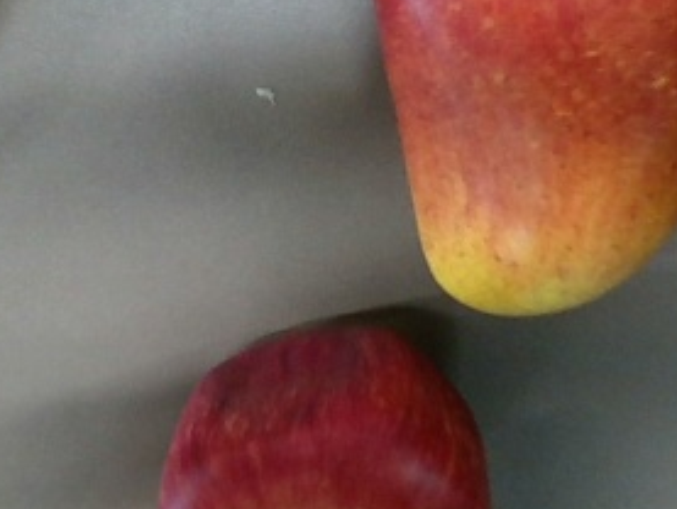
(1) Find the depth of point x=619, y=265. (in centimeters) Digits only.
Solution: 16.5
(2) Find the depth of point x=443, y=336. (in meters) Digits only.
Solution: 0.220
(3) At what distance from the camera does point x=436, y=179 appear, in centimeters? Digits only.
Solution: 16.4
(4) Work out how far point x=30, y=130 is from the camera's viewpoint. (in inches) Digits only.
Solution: 8.1
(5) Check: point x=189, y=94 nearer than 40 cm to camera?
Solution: Yes.
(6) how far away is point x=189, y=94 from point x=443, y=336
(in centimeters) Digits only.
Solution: 7.9
